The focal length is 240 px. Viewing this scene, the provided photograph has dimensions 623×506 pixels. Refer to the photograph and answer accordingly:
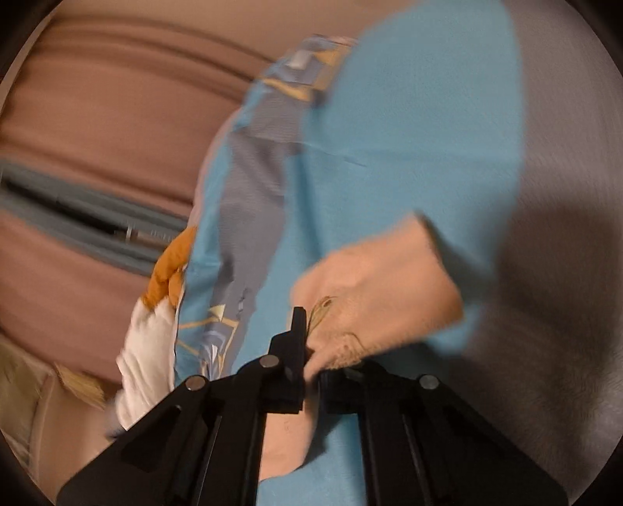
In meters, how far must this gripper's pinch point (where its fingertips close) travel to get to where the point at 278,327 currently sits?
0.10

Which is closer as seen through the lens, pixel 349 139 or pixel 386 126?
pixel 386 126

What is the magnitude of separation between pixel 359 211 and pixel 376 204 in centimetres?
1.5

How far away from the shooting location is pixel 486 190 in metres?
0.09

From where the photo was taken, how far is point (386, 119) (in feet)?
0.51

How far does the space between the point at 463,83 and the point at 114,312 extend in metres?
1.65

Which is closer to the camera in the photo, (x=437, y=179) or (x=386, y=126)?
(x=437, y=179)

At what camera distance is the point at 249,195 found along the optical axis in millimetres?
327

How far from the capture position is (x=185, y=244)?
593mm

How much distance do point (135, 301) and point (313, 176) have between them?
1.38 m

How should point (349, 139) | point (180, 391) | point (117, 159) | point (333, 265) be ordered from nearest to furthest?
point (180, 391)
point (333, 265)
point (349, 139)
point (117, 159)

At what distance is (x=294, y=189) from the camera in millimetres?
243

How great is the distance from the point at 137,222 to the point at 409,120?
124.5cm

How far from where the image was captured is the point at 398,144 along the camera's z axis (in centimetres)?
14.1

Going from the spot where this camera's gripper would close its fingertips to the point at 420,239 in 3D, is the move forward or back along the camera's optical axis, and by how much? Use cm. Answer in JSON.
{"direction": "back", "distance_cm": 1.9}

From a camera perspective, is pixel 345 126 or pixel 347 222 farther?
pixel 345 126

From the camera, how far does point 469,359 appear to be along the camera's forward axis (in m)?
0.08

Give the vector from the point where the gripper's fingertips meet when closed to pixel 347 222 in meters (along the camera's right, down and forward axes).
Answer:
(0.023, -0.059, 0.036)

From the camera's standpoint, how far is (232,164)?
345 millimetres

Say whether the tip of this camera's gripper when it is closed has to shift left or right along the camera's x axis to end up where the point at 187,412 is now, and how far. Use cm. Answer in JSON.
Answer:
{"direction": "left", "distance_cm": 3.8}

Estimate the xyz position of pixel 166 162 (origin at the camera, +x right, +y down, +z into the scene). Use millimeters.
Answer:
(-694, -441, 924)

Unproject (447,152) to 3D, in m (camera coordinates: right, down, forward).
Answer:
(0.074, -0.057, 0.108)

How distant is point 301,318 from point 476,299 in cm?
8.6

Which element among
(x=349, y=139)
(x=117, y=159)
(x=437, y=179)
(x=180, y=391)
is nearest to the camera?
(x=180, y=391)

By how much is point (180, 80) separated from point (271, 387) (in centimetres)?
131.0

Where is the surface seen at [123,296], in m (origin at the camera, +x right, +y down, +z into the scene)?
(-1.080, 0.236, 1.038)

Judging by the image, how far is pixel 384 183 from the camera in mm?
145
